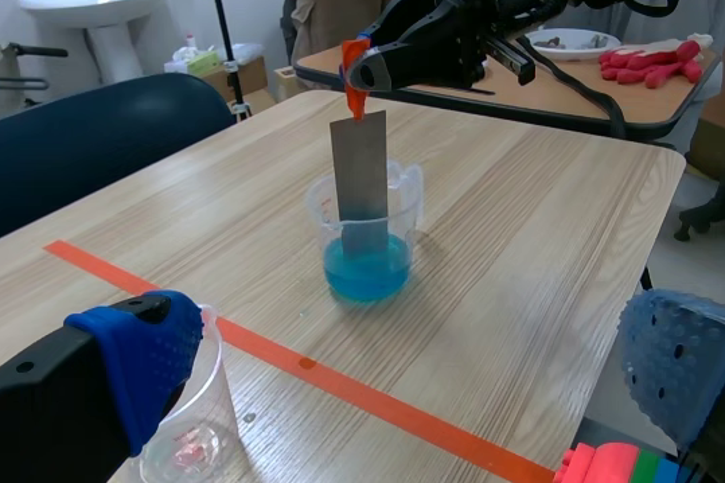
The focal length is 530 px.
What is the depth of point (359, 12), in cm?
132.9
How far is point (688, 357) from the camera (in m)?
0.093
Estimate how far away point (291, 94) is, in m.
2.061
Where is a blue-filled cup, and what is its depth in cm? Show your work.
Pixel: (366, 253)
Edge pixels: (318, 246), (415, 223)
Apparent span = sqrt((415 - 318)**2 + (246 - 223)**2) = 100 px
Actual span ~ 8.1 cm
Distance = focal length * actual span / apparent span = 530 * 8.1 / 100 = 42.9 cm
